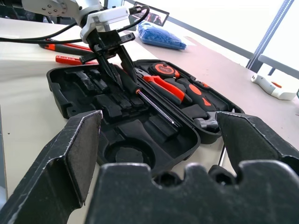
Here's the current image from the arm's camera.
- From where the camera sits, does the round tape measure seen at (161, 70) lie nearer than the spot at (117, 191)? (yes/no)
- no
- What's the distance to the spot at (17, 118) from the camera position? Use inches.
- 9.6 inches
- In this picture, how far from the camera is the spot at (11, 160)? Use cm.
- 19.5 centimeters
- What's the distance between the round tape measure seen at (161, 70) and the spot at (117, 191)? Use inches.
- 15.5 inches
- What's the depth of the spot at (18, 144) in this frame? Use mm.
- 212 millimeters
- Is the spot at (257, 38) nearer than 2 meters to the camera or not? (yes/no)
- yes
